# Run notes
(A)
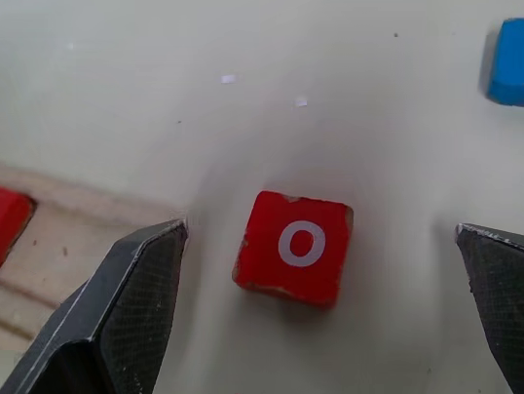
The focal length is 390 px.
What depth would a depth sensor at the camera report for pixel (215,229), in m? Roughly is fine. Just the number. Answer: 0.12
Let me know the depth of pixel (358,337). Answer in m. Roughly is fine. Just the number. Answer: 0.10
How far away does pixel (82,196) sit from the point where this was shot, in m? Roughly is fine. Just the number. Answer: 0.13
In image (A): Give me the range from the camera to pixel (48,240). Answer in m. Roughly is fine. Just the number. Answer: 0.12
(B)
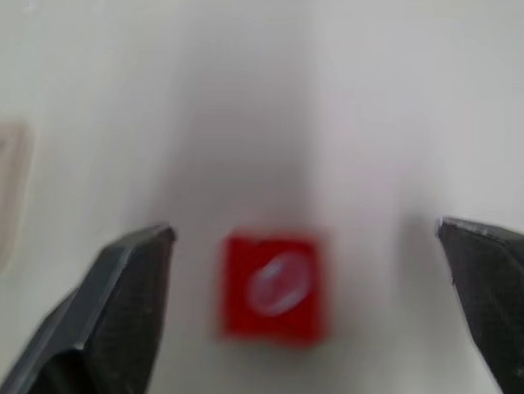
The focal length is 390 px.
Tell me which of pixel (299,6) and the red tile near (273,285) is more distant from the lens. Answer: pixel (299,6)
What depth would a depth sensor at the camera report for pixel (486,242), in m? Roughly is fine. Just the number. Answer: 0.08
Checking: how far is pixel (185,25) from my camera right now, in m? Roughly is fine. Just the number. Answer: 0.15
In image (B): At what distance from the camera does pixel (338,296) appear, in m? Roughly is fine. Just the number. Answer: 0.11
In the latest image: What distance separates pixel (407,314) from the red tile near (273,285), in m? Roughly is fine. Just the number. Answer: 0.04
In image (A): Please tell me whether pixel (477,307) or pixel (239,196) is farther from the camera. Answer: pixel (239,196)
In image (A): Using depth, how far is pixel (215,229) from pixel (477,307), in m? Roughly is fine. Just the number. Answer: 0.07
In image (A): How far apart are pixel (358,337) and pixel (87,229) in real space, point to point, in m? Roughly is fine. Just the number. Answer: 0.09
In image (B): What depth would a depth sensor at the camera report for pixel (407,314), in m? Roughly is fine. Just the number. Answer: 0.11
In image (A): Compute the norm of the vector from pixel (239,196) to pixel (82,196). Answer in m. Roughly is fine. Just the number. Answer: 0.06
